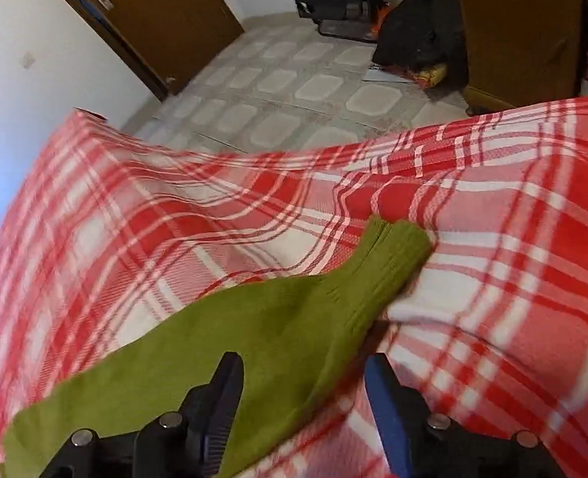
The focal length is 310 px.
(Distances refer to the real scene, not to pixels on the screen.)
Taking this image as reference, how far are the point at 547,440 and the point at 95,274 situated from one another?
373 mm

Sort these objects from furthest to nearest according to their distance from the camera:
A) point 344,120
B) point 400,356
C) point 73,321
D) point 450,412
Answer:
point 344,120
point 73,321
point 400,356
point 450,412

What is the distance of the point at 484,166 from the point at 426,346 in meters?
0.127

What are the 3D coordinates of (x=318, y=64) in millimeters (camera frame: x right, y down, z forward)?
(114, -886, 1403)

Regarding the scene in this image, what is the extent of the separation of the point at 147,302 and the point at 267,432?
0.143 m

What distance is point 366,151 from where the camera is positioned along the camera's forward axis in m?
0.313

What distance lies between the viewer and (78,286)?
0.283 m

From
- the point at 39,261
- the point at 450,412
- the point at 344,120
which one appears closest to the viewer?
the point at 450,412

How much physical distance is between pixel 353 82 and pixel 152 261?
1.267 m

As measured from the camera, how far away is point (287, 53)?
159.3 cm

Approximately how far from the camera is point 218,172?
416 millimetres

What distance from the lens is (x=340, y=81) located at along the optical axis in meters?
1.265

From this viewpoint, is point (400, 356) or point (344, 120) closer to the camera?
point (400, 356)

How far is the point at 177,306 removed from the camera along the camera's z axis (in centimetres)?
21.4

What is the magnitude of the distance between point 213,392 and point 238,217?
0.816 feet

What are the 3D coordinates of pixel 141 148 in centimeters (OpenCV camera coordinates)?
(-26.6, -16.6, 48.8)

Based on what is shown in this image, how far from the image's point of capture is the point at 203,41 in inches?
73.97

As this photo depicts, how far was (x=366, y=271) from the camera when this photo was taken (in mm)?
180

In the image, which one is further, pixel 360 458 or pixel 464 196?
pixel 464 196

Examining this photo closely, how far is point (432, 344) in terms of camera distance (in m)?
0.129

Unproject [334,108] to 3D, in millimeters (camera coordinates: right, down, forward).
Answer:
(158, -532, 1184)

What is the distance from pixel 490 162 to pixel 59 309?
0.442 meters

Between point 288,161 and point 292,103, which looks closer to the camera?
point 288,161
